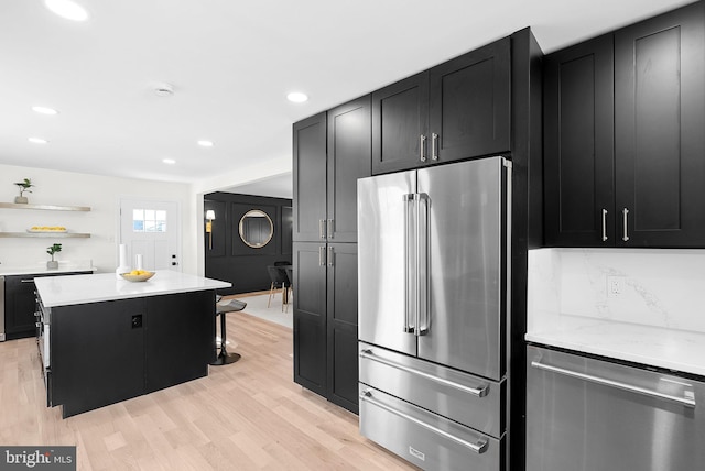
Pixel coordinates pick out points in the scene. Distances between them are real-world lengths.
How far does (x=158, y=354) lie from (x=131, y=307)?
49 cm

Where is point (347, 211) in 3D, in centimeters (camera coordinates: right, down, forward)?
(-4, -18, 264)

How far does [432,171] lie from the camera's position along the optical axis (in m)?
1.96

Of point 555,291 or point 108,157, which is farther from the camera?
point 108,157

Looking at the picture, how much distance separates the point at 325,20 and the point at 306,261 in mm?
1808

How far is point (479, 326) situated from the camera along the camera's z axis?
1799 mm

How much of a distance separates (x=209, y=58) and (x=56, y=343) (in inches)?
93.7

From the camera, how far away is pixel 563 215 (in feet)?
6.39

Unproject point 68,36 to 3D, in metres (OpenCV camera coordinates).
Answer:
(-1.46, -1.02, 1.82)

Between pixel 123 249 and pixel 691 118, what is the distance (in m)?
4.65

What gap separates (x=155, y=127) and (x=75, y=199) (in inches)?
136

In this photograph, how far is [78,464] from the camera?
6.91ft

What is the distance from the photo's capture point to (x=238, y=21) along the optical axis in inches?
67.2

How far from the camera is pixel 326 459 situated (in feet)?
7.13

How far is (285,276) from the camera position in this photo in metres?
6.70

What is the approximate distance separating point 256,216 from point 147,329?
5.73 m

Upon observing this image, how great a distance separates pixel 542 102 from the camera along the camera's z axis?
1.98 meters

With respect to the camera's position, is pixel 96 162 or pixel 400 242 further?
pixel 96 162

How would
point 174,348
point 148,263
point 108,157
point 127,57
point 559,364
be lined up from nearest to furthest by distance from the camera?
point 559,364 → point 127,57 → point 174,348 → point 108,157 → point 148,263

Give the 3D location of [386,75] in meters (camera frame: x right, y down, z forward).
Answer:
(0.22, -1.03, 2.28)

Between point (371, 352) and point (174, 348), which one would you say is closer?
point (371, 352)

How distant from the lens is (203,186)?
6535mm

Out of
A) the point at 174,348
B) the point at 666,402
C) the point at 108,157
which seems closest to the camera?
the point at 666,402
